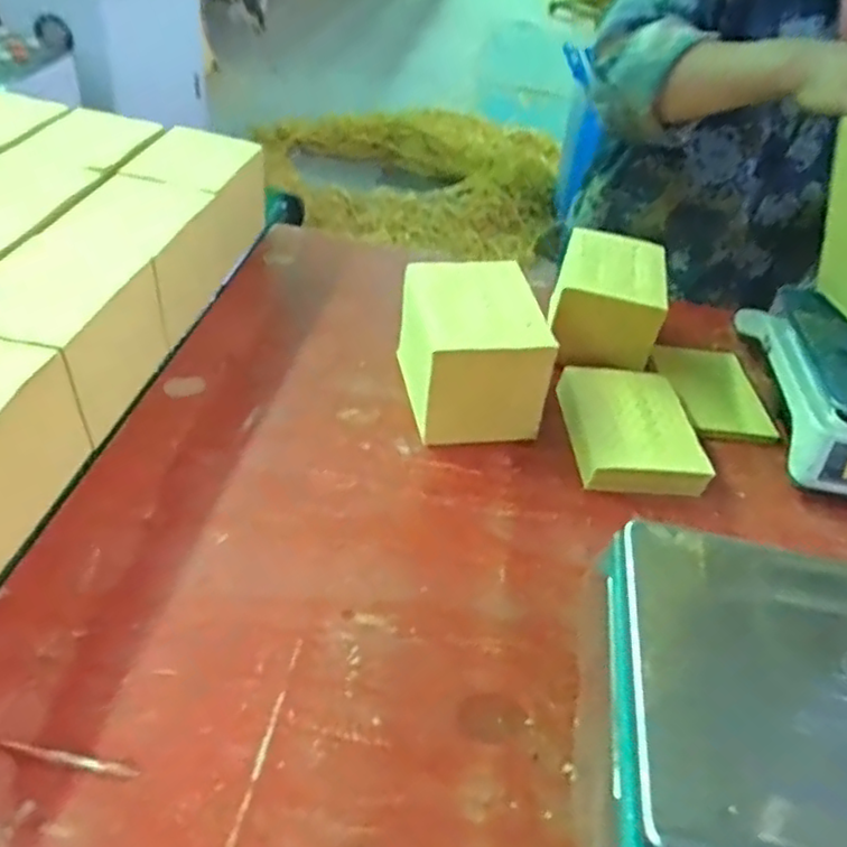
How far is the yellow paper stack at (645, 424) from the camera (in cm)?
75.1
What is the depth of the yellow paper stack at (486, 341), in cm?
75.3
